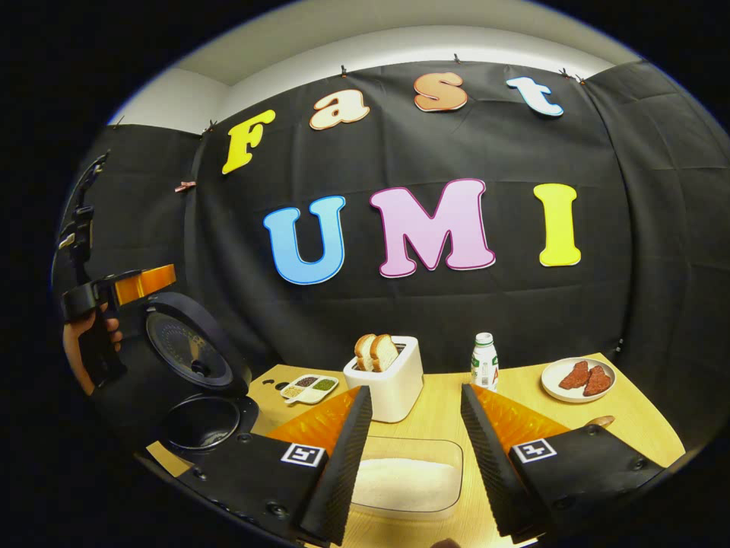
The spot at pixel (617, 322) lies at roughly 529 mm from the camera.
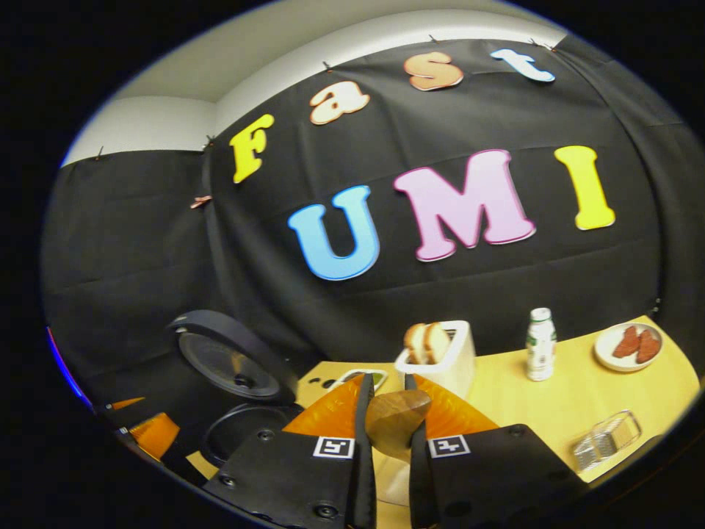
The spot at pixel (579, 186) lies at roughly 427 mm from the camera.
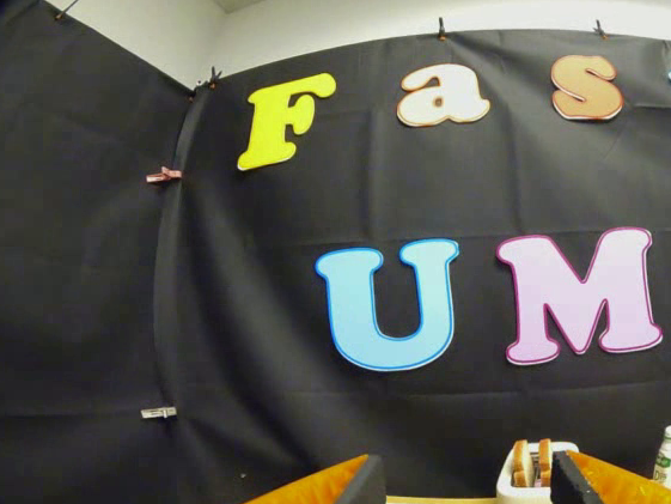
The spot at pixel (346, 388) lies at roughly 839 mm from the camera.
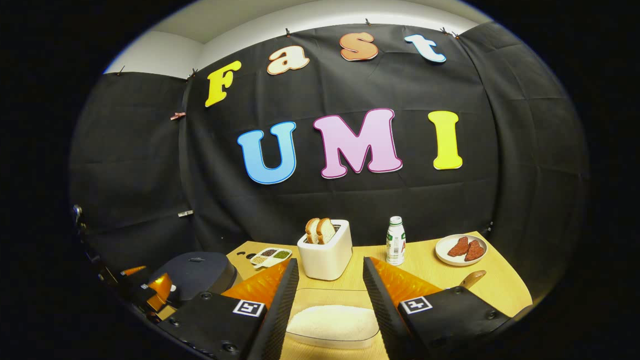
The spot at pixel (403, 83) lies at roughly 667 mm from the camera.
